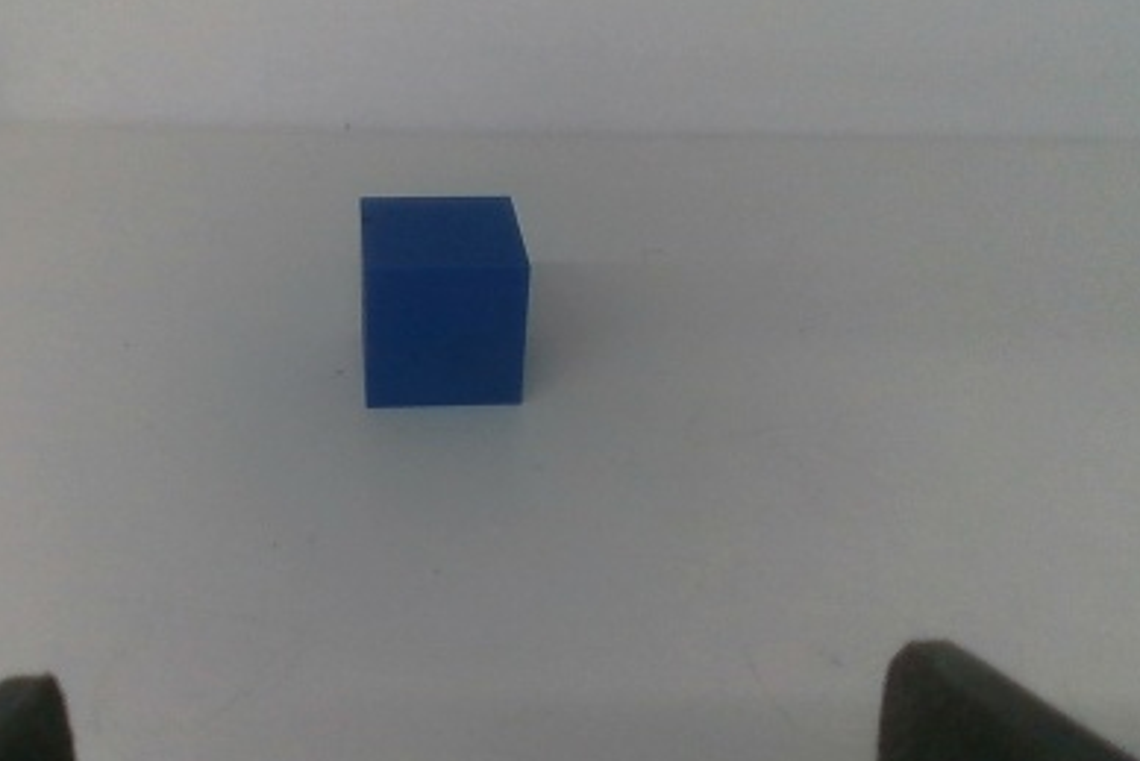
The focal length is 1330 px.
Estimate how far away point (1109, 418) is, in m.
0.432
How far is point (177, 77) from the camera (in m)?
0.611
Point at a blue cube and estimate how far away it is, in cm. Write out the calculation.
Pixel: (445, 301)
Opposite edges: (444, 199), (448, 405)
Size in the image = √((448 − 444)² + (405 − 199)²) = 206 px
Physical size ≈ 6.7 cm
Depth = focal length × physical size / size in the image = 1330 × 6.7 / 206 = 43.3 cm
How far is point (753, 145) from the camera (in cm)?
62.0
